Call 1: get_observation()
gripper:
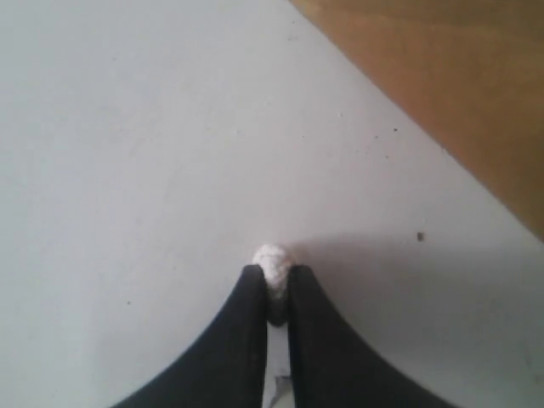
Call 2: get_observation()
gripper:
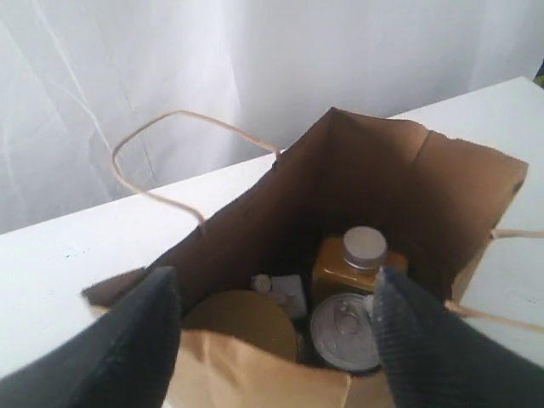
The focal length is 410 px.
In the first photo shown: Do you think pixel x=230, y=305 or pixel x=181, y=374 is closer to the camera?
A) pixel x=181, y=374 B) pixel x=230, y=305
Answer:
A) pixel x=181, y=374
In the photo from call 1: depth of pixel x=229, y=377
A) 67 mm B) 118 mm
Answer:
A) 67 mm
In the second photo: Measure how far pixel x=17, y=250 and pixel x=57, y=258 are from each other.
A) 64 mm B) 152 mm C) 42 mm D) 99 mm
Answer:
A) 64 mm
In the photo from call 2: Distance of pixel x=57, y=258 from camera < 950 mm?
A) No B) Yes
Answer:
B) Yes
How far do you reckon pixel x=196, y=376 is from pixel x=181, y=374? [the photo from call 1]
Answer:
3 mm
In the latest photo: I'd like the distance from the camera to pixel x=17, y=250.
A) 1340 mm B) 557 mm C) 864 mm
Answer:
B) 557 mm
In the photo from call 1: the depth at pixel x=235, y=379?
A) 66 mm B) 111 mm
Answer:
A) 66 mm
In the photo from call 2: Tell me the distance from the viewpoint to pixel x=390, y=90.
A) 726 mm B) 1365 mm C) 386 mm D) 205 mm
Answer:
A) 726 mm
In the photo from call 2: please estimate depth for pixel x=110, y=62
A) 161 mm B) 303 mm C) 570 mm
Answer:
C) 570 mm
